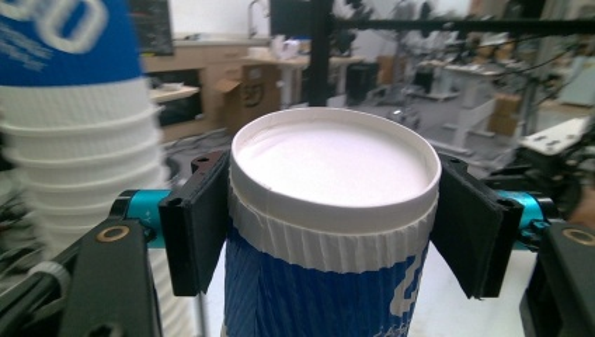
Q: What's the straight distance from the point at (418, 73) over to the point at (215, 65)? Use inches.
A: My estimate is 132.6 inches.
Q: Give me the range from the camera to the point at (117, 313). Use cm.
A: That's 4.8 centimeters.
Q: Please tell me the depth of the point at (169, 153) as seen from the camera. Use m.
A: 2.504 meters or so.
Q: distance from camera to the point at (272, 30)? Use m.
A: It's about 2.979 meters away.
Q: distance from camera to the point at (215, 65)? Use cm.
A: Approximately 288.9 centimeters.
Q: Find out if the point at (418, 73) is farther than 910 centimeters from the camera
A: No.
